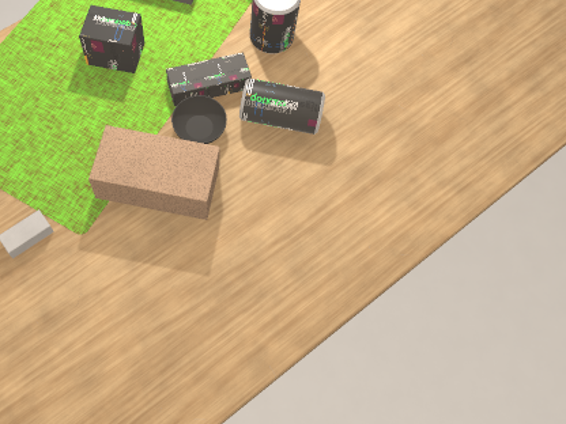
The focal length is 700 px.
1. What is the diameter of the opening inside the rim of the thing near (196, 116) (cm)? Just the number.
8.1
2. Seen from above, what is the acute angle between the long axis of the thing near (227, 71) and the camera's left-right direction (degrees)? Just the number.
17
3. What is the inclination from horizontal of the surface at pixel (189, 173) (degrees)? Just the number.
0
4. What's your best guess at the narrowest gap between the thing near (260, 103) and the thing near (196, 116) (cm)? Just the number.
1.9
